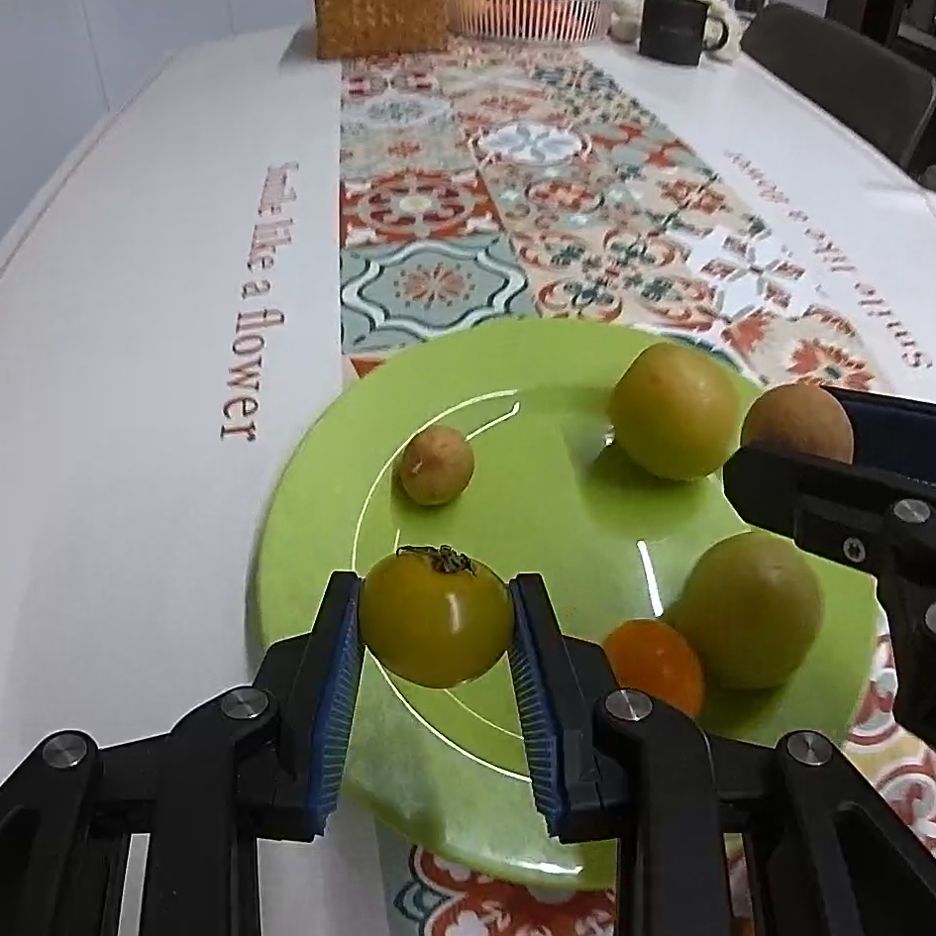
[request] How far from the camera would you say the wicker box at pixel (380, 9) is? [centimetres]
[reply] 57.1 cm
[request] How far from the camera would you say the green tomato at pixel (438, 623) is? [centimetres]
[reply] 9.8 cm
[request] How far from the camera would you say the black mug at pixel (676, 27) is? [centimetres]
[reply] 58.4 cm
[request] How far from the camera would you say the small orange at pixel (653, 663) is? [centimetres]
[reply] 15.0 cm
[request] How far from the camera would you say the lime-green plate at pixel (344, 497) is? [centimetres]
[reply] 21.0 cm
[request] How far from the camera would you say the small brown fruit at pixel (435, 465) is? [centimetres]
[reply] 20.4 cm
